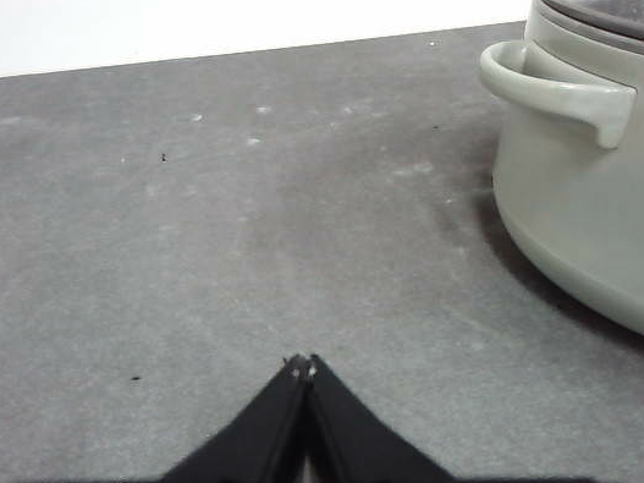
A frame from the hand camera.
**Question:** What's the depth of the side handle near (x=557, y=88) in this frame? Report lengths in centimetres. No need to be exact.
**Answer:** Around 22 cm.

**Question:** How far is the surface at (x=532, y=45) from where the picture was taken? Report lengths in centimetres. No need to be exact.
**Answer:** About 26 cm from the camera.

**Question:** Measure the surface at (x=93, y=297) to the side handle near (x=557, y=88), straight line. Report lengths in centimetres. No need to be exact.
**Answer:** 26 cm or so.

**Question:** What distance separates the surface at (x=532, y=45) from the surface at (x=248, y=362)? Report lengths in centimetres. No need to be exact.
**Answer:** Just about 20 cm.

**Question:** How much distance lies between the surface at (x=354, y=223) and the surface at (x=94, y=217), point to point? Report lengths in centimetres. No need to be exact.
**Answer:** The distance is about 18 cm.

